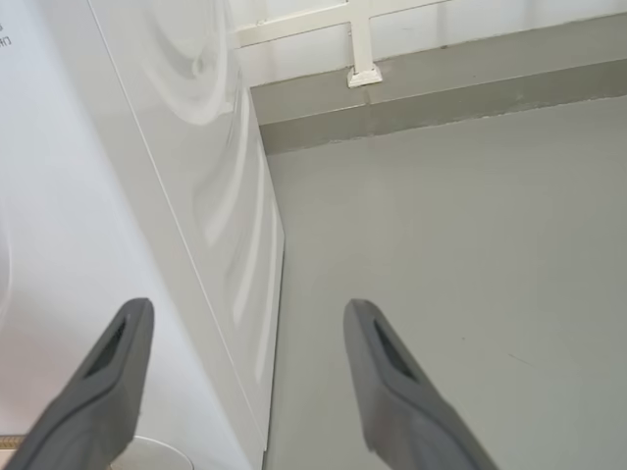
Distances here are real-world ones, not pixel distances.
**Quick check: how far is the spot at [592, 104] from the spot at [345, 32]? Use a full sentence.**
The spot at [592, 104] and the spot at [345, 32] are 54.1 cm apart.

**The spot at [217, 272] or the spot at [613, 199]: which one is farther away from the camera? Use a full sentence.**
For the spot at [217, 272] versus the spot at [613, 199], the deeper object is the spot at [613, 199].

**Q: distance between the spot at [57, 354] and the spot at [405, 51]? Use a full sentence.**
The distance from the spot at [57, 354] to the spot at [405, 51] is 114.8 cm.

**Which is the closer of the two, the spot at [592, 104] or the spot at [57, 354]? Use a full sentence.**
The spot at [592, 104] and the spot at [57, 354] differ in depth, and the closer of them is the spot at [57, 354].

**what's the gap in depth from the spot at [150, 240] to the spot at [345, 32]
Use a full sentence.**
The distance from the camera to the spot at [345, 32] exceeds that to the spot at [150, 240] by 91.0 cm.

**Estimate the distance from the camera to the spot at [405, 51]. Use a full sentence.**
The camera depth at the spot at [405, 51] is 127.0 cm.

**Let me check the distance from the spot at [613, 199] to the spot at [150, 240]. Use a full sentence.**
Going straight from the spot at [613, 199] to the spot at [150, 240] covers 76.4 cm.

